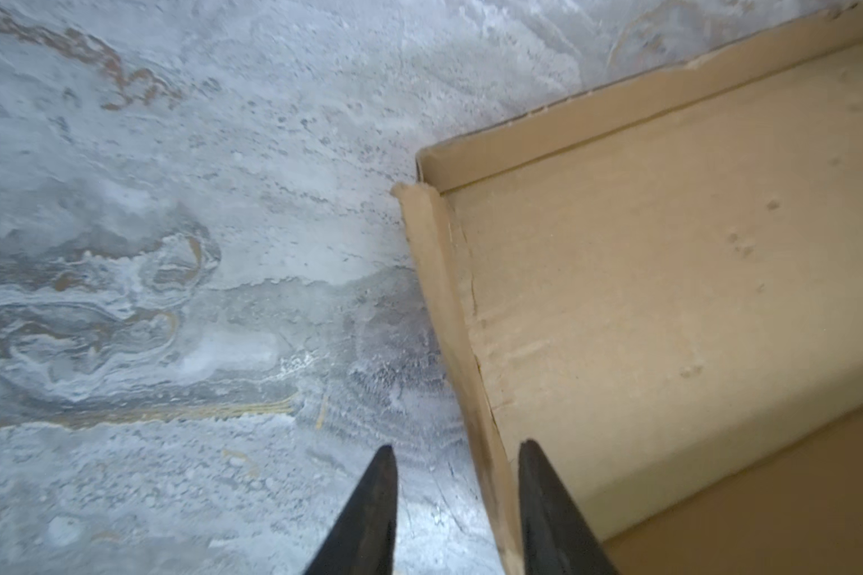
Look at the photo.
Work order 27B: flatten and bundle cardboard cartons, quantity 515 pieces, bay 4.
Q: Gripper-frame vertical error to the open tray at 716,251 (cm)? Format: JSON Count down as positive.
A: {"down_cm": -1.1}
Q: If we only count the gripper's forward direction, how far is the open tray at 716,251 from the fingertips (cm)? Format: JSON
A: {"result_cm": 8.7}
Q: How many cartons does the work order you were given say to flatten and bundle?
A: The work order says to flatten and bundle 515 pieces.
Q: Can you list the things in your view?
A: I can see an open cardboard box, a mottled grey surface and the two dark fingers of my gripper.
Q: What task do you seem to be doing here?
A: Possibly handling a cardboard box
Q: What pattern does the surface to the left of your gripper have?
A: It has a mottled, marble-like pattern of grey and white with some brownish streaks.
